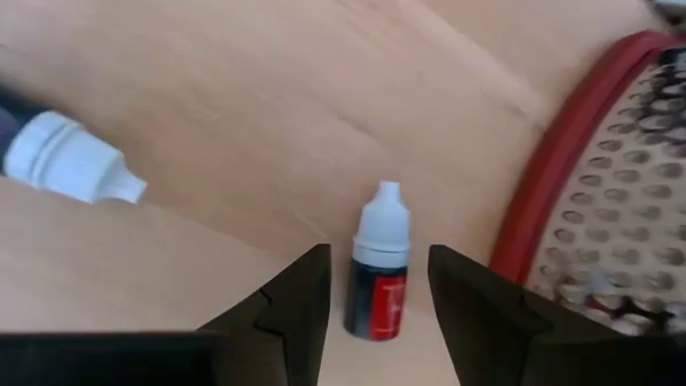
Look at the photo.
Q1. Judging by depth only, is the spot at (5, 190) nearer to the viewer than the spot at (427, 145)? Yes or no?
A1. Yes.

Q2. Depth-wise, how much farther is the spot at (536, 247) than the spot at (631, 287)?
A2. Approximately 2.8 cm.

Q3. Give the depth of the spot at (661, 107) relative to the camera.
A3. Approximately 12.5 cm.

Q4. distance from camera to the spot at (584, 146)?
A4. Approximately 13.8 cm.

